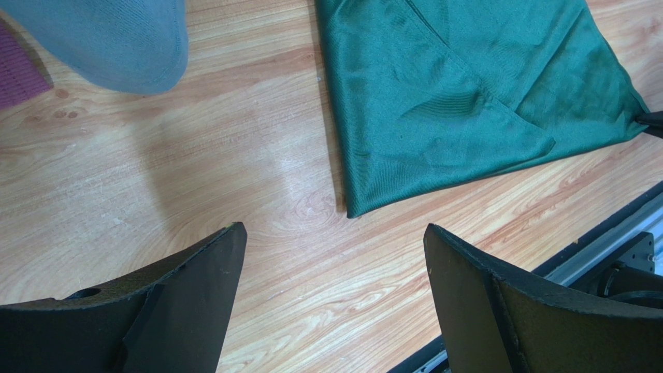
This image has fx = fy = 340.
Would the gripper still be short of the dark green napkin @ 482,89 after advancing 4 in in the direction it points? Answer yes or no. Yes.
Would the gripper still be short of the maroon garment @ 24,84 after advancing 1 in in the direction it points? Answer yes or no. Yes.
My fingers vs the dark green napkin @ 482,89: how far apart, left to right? 0.129 m right.
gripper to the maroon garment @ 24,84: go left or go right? Left.
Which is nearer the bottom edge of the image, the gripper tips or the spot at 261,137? The gripper tips.
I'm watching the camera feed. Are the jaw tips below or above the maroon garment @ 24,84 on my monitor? Below.
